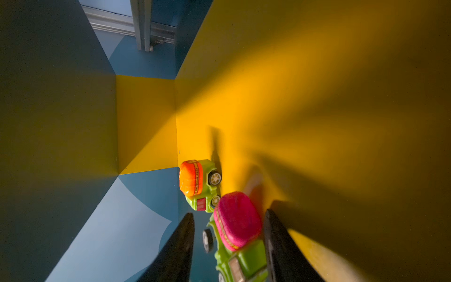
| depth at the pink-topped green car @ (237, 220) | 3.8 inches |
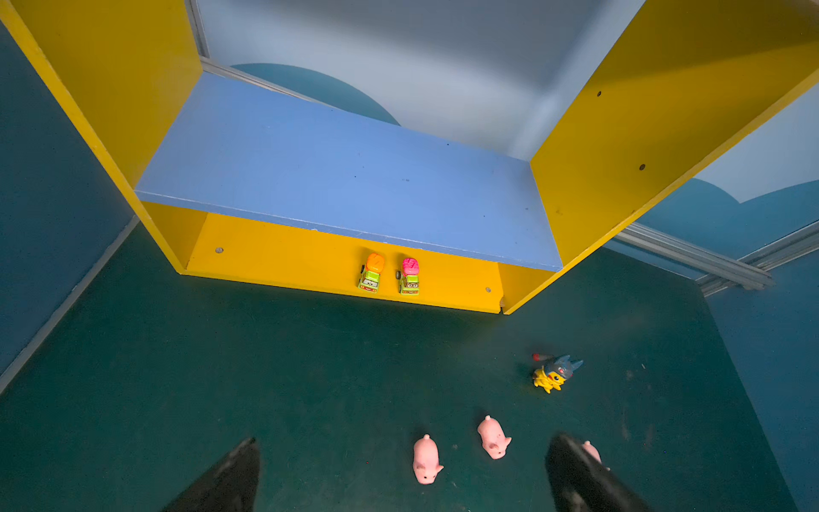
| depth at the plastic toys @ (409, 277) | 16.9 inches |
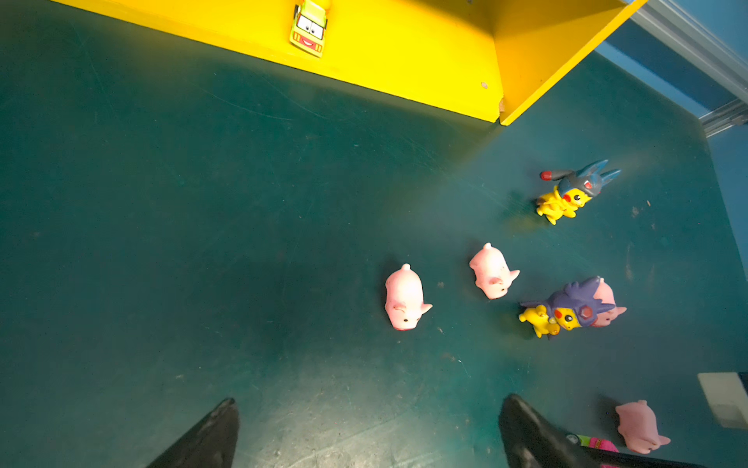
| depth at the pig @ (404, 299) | 8.1 inches |
